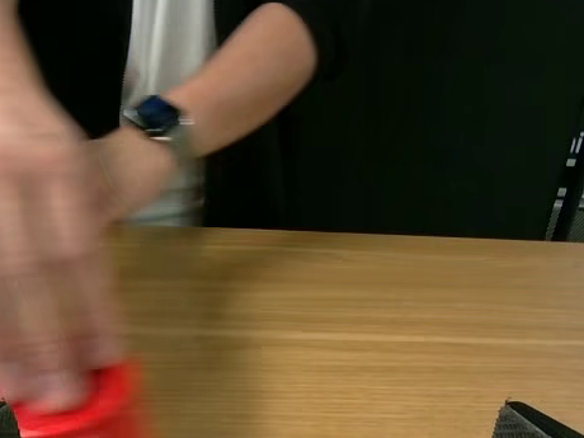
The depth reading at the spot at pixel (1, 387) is 188mm.
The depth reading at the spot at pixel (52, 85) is 587mm.
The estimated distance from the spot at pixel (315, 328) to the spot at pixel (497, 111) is 727mm.
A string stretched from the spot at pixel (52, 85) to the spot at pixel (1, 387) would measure 493mm.
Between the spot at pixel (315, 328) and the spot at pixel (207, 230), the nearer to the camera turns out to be the spot at pixel (315, 328).
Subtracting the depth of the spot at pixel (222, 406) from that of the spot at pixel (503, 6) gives 586mm.
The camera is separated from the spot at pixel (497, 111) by 987mm.
